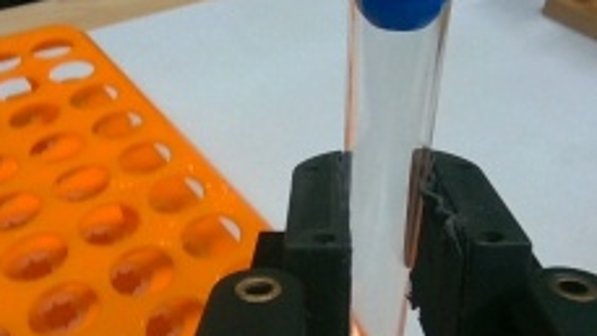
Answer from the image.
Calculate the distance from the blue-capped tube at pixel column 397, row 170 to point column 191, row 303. 9.8 cm.
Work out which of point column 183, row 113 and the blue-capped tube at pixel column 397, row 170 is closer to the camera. The blue-capped tube at pixel column 397, row 170.
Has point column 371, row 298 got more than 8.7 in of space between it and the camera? No.
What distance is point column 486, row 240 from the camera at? 7.5 cm.
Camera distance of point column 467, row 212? 8.0 cm.
